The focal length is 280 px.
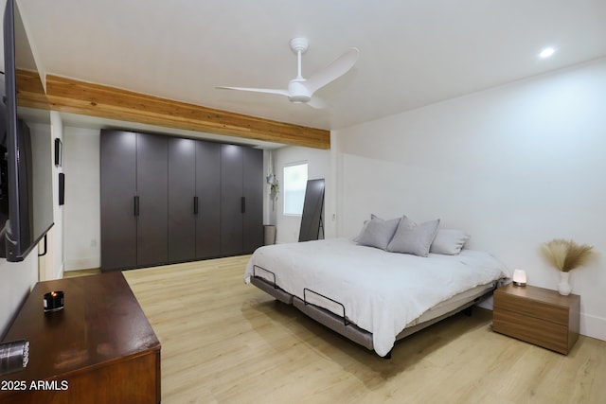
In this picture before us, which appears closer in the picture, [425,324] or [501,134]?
[425,324]

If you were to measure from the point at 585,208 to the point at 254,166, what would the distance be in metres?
5.29

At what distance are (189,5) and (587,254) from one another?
3.82m

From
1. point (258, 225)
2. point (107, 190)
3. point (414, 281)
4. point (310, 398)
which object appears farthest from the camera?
point (258, 225)

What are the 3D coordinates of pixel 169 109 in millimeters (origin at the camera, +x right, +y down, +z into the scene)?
(-1643, -1146, 3480)

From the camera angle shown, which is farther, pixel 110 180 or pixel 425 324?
pixel 110 180

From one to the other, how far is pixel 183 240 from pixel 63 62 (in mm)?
3552

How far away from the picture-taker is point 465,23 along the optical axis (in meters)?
1.98

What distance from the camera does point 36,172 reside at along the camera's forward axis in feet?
4.07

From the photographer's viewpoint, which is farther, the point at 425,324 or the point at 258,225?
the point at 258,225

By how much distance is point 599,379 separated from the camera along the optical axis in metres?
2.01

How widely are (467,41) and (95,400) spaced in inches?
122

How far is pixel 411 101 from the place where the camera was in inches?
144

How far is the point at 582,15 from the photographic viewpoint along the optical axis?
75.7 inches

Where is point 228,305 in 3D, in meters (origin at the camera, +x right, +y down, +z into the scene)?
(-0.89, 1.24, 3.38)

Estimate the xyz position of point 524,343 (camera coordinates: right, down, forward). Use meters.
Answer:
(1.97, 1.27, 2.51)

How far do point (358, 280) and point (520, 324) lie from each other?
1.65 metres

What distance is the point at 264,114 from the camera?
13.4ft

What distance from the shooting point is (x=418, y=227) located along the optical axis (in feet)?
10.7

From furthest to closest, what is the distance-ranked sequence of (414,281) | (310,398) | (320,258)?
(320,258) > (414,281) > (310,398)

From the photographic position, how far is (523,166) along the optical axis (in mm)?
3008

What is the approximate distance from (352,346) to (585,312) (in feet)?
7.37

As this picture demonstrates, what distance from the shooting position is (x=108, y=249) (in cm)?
475
